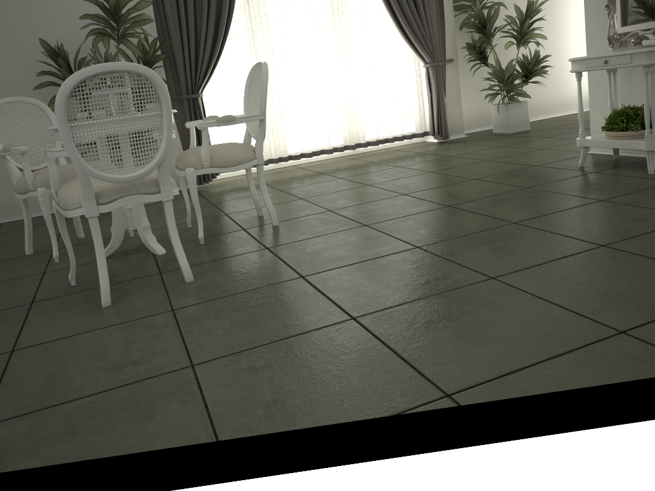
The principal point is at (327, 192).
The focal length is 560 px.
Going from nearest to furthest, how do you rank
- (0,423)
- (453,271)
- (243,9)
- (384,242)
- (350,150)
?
1. (0,423)
2. (453,271)
3. (384,242)
4. (243,9)
5. (350,150)

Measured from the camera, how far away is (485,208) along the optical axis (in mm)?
3393

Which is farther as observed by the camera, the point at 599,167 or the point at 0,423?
the point at 599,167

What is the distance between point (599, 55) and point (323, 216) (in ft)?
7.15

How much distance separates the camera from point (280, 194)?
4.80 meters

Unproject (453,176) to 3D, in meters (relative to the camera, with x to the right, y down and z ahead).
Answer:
(1.01, -0.12, 4.53)

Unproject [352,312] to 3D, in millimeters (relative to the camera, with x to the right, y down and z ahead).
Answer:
(92, 451, 2117)

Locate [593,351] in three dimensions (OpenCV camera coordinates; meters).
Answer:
(0.76, 0.45, 1.60)

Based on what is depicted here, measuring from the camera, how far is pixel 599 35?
447 cm

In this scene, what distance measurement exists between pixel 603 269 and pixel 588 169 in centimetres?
214

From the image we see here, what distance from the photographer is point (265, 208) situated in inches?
170

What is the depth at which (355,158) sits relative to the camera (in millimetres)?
6496

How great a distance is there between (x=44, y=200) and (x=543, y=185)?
10.5 feet

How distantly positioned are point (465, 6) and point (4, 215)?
18.4ft

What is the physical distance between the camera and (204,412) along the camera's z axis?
1.57 meters

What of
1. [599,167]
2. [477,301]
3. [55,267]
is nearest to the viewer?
[477,301]

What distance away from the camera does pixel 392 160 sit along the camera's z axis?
19.5 ft

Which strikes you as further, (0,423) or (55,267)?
(55,267)

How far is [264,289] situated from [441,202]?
5.26 ft

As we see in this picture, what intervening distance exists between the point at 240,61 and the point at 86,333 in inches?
162

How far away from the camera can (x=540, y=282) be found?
7.05 feet

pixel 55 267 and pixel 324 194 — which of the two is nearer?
pixel 55 267

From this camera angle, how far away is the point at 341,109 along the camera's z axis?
647 cm
